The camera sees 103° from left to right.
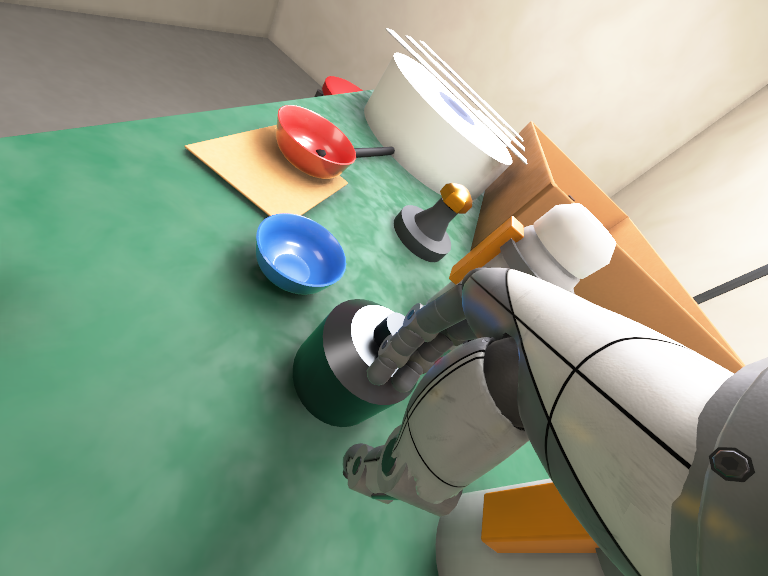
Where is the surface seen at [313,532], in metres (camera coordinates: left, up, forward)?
(0.047, -0.162, 0.201)

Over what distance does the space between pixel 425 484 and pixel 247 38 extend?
128.34 inches

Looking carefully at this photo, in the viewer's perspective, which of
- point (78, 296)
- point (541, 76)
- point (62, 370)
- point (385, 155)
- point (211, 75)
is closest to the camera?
point (62, 370)

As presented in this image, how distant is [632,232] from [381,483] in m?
1.302

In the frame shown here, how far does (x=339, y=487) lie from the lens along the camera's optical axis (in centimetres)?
22.6

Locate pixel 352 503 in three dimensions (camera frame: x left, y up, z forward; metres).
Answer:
(0.023, -0.159, 0.225)

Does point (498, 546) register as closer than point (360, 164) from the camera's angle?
Yes

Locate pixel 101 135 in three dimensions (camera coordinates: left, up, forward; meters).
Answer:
(0.259, 0.140, 0.278)

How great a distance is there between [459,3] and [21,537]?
9.692 ft

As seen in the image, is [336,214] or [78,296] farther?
[336,214]

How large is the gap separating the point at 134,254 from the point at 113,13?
91.83 inches

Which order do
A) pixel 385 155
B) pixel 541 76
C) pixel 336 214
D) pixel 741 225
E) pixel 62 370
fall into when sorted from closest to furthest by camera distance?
pixel 62 370 < pixel 336 214 < pixel 385 155 < pixel 741 225 < pixel 541 76

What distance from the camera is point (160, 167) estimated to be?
0.295 m

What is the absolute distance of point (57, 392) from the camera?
17.1 cm

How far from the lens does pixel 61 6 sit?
142.3cm

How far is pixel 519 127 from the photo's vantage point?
2.387m

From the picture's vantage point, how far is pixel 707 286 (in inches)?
51.93

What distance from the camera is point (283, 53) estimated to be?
2635mm

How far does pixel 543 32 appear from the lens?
205.0 cm

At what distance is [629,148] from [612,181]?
0.241m

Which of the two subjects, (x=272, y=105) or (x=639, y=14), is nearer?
(x=272, y=105)

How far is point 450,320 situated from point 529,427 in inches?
3.50

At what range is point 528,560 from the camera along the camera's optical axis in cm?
18.3
